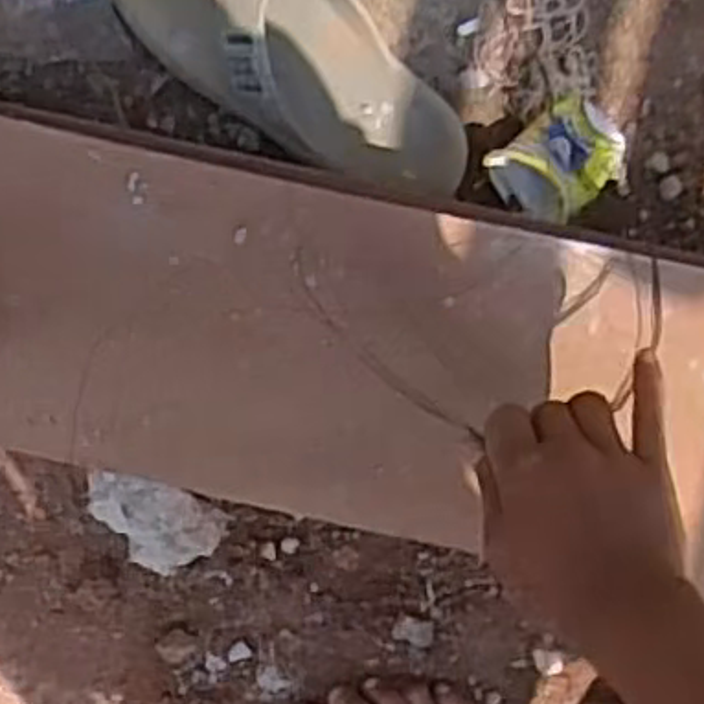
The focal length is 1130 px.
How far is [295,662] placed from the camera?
83.7cm

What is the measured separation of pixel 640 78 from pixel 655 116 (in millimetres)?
29

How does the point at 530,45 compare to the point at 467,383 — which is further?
the point at 530,45

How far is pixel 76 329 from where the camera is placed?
67.2 centimetres

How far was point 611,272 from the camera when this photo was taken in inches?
26.76

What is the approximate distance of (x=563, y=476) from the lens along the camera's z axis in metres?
0.55

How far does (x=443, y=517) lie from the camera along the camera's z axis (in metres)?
0.68

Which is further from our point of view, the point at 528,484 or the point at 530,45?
the point at 530,45

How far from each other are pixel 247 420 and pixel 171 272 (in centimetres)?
10.0

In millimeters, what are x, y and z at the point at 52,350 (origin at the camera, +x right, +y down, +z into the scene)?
(-182, -1, 672)

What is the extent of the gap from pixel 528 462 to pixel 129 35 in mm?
425

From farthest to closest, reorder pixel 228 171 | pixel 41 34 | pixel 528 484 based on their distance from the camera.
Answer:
pixel 41 34
pixel 228 171
pixel 528 484

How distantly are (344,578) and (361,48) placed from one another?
377 millimetres

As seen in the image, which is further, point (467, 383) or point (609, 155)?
point (609, 155)

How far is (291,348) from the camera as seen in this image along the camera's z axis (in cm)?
67.4

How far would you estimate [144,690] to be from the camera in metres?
0.83

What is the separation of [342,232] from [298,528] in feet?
0.88

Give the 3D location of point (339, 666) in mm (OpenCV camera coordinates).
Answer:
(-10, 237, 840)

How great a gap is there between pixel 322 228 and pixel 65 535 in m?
0.32

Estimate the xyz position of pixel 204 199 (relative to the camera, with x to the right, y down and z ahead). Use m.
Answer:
(-0.087, -0.089, 0.662)

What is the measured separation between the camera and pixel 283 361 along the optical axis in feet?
2.22

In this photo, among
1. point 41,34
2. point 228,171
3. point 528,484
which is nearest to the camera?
point 528,484

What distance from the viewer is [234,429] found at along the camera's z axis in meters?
0.69
